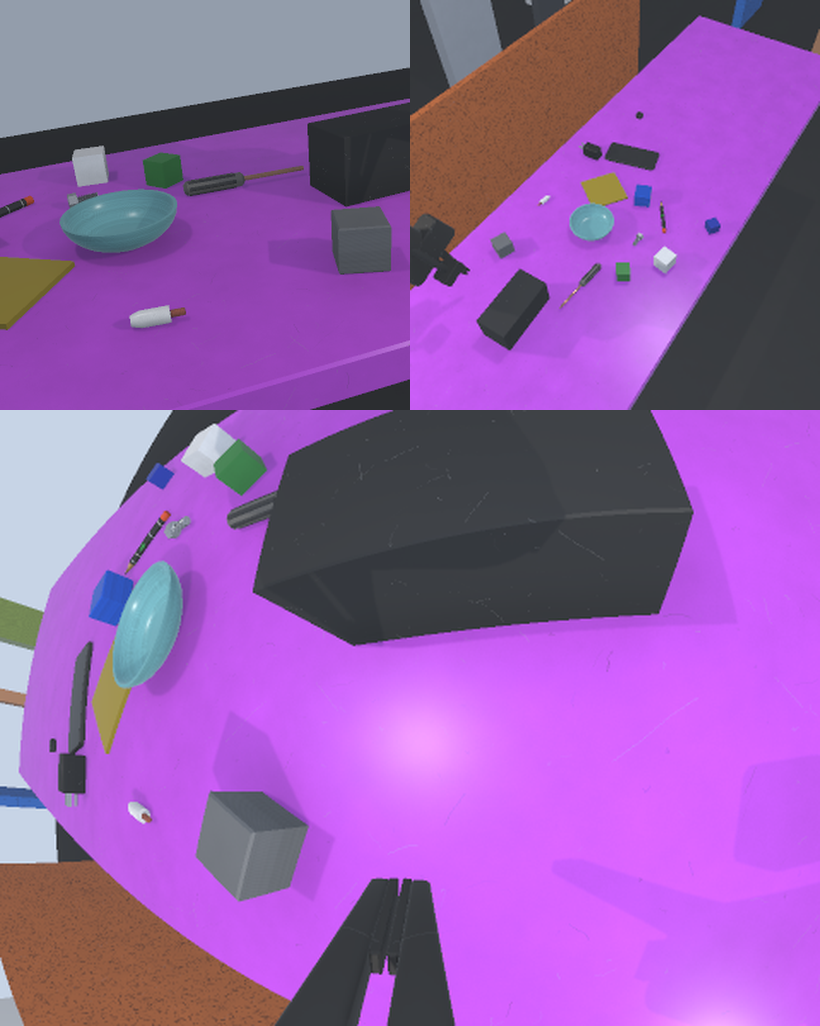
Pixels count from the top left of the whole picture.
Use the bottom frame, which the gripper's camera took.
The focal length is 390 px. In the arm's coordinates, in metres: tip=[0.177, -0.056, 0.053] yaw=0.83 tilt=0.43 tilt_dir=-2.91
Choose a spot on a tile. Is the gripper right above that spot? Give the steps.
Tile: at (108, 703)
Going straight down, the gripper lands at: (480, 841)
Offset right in the picture ~ -0.387 m
Offset up in the picture ~ 0.082 m
Picture right, in the arm's axes = (cos(yaw), sin(yaw)) = (cos(0.83), sin(0.83)) = (0.675, 0.738)
Picture up, in the arm's axes = (-sin(yaw), cos(yaw)) = (-0.738, 0.675)
Move = offset right * picture right + offset up * picture up = -0.387 * (0.675, 0.738) + 0.082 * (-0.738, 0.675) = (-0.322, -0.230) m
Goal = tip + move = (0.177, -0.056) + (-0.322, -0.230) = (-0.145, -0.286) m
Distance to move = sqrt((-0.322)**2 + (-0.230)**2) = 0.396 m
Lined up (within 0.02 m)? 0.396 >= 0.02, so no
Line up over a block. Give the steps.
Block: at (239, 467)
Going straight down, the gripper lands at: (480, 841)
Offset right in the picture ~ -0.186 m
Offset up in the picture ~ 0.258 m
Picture right, in the arm's axes = (cos(yaw), sin(yaw)) = (cos(0.83), sin(0.83)) = (0.675, 0.738)
Picture up, in the arm's axes = (-sin(yaw), cos(yaw)) = (-0.738, 0.675)
Move = offset right * picture right + offset up * picture up = -0.186 * (0.675, 0.738) + 0.258 * (-0.738, 0.675) = (-0.316, 0.037) m
Goal = tip + move = (0.177, -0.056) + (-0.316, 0.037) = (-0.139, -0.019) m
Distance to move = sqrt((-0.316)**2 + 0.037**2) = 0.318 m
Lined up already (within 0.02 m)? 0.318 >= 0.02, so no
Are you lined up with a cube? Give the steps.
Cube: at (250, 844)
Going straight down, the gripper lands at: (480, 841)
Offset right in the picture ~ -0.091 m
Offset up in the picture ~ -0.006 m
Picture right, in the arm's axes = (cos(yaw), sin(yaw)) = (cos(0.83), sin(0.83)) = (0.675, 0.738)
Picture up, in the arm's axes = (-sin(yaw), cos(yaw)) = (-0.738, 0.675)
Move = offset right * picture right + offset up * picture up = -0.091 * (0.675, 0.738) + (-0.006) * (-0.738, 0.675) = (-0.057, -0.071) m
Goal = tip + move = (0.177, -0.056) + (-0.057, -0.071) = (0.120, -0.127) m
Distance to move = sqrt((-0.057)**2 + (-0.071)**2) = 0.091 m
Lined up (within 0.02 m)? 0.091 >= 0.02, so no
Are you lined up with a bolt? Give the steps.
Bolt: at (176, 527)
Going straight down, the gripper lands at: (480, 841)
Offset right in the picture ~ -0.293 m
Offset up in the picture ~ 0.249 m
Picture right, in the arm's axes = (cos(yaw), sin(yaw)) = (cos(0.83), sin(0.83)) = (0.675, 0.738)
Picture up, in the arm's axes = (-sin(yaw), cos(yaw)) = (-0.738, 0.675)
Move = offset right * picture right + offset up * picture up = -0.293 * (0.675, 0.738) + 0.249 * (-0.738, 0.675) = (-0.382, -0.048) m
Goal = tip + move = (0.177, -0.056) + (-0.382, -0.048) = (-0.205, -0.104) m
Distance to move = sqrt((-0.382)**2 + (-0.048)**2) = 0.385 m
Lined up (within 0.02 m)? 0.385 >= 0.02, so no
